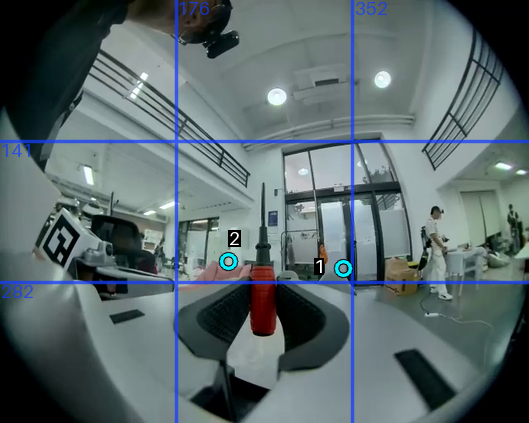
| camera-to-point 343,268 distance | 2.83m |
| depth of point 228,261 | 3.44m |
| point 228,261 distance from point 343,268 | 3.17m |
